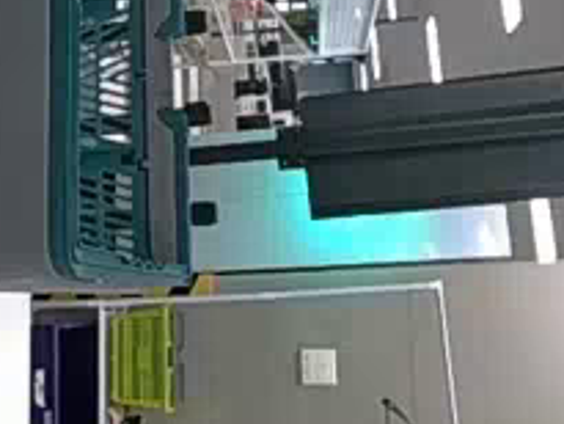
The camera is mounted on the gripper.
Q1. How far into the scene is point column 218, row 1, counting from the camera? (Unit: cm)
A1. 198.4

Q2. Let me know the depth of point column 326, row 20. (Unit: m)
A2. 2.229

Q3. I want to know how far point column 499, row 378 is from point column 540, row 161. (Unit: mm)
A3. 917

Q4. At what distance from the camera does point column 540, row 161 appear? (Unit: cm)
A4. 160.6

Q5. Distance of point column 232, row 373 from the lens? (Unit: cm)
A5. 224.5

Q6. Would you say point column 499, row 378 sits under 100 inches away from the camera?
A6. Yes

